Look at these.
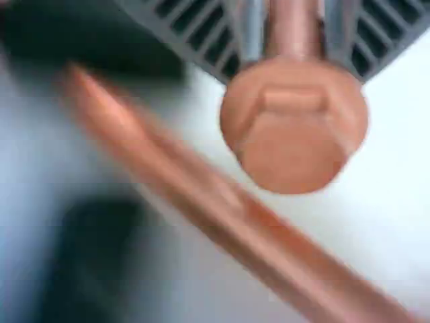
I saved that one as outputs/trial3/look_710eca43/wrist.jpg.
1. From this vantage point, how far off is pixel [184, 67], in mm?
Approx. 129 mm.
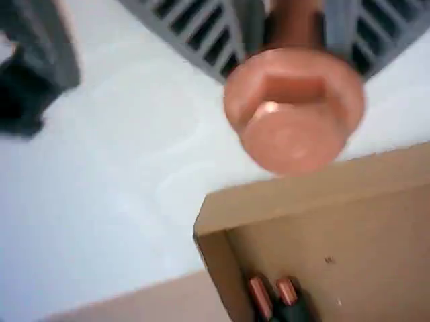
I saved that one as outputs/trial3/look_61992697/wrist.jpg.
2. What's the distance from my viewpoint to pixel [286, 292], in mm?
Approx. 289 mm.
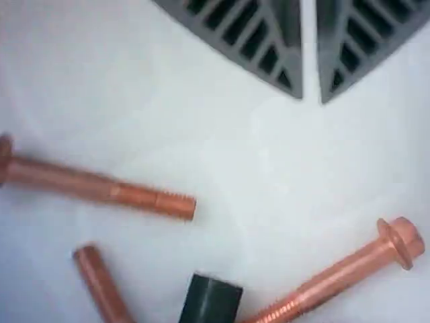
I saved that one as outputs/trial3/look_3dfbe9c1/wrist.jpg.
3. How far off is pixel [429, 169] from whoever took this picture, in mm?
Approx. 209 mm.
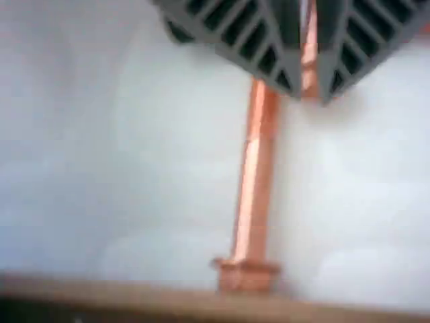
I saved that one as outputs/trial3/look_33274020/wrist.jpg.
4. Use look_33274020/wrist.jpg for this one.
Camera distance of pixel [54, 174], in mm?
Approx. 197 mm.
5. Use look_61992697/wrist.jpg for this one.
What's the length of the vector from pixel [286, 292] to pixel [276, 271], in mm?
Approx. 20 mm.
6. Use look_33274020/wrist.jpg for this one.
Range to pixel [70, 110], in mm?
Approx. 193 mm.
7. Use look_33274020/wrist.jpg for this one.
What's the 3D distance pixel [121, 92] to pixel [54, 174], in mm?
Approx. 69 mm.
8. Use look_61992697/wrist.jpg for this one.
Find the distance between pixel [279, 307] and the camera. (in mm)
Approx. 291 mm.
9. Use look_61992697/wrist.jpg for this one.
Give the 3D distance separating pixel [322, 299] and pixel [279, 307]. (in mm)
Approx. 44 mm.
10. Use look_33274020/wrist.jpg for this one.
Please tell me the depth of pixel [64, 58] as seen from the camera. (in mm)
Approx. 188 mm.
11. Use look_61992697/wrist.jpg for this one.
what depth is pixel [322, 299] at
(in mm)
Approx. 298 mm.
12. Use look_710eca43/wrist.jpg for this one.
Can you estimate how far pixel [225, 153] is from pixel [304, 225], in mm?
Approx. 58 mm.
